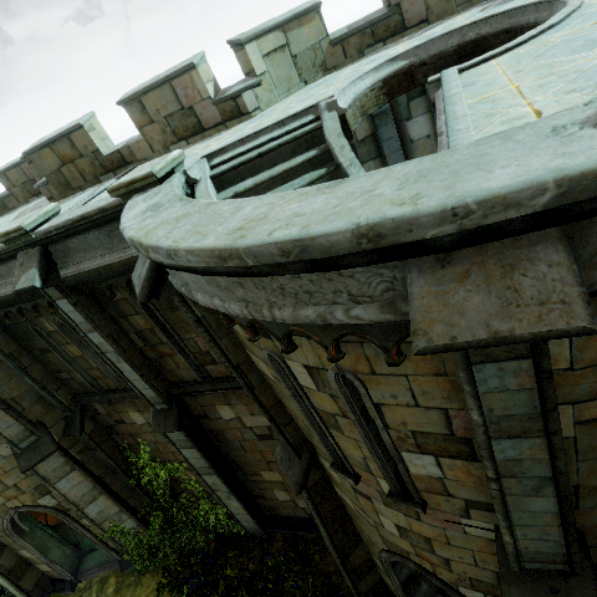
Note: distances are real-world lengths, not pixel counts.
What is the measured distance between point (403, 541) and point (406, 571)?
2545mm

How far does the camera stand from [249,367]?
588 centimetres

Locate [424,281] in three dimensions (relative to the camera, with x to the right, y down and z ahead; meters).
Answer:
(0.74, -0.10, 2.30)

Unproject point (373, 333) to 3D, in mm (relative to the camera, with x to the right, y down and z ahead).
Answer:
(609, 282, 3187)

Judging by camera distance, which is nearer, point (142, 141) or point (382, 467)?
point (382, 467)

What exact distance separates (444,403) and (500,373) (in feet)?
3.17

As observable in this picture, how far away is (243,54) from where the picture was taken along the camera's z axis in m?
8.70

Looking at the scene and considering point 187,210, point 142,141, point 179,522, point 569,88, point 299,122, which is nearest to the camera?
point 569,88

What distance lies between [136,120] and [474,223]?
9812 mm

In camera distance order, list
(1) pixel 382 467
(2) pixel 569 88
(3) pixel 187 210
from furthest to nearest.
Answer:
(1) pixel 382 467 → (3) pixel 187 210 → (2) pixel 569 88

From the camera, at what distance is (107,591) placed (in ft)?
43.6

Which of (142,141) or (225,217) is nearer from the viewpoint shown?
(225,217)

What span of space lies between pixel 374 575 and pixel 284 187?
893 centimetres

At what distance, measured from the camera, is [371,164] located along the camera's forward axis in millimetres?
10876

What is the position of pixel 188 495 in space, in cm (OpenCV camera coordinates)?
(-358, 643, 1326)

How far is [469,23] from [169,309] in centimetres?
761

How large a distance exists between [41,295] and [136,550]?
8967 millimetres

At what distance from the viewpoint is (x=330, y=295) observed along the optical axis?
2.84m

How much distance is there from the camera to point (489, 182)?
6.44ft

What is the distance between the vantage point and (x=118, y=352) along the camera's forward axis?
887 cm

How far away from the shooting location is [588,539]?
14.4ft

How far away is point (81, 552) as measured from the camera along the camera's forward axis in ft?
46.9

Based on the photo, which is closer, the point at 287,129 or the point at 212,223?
the point at 212,223
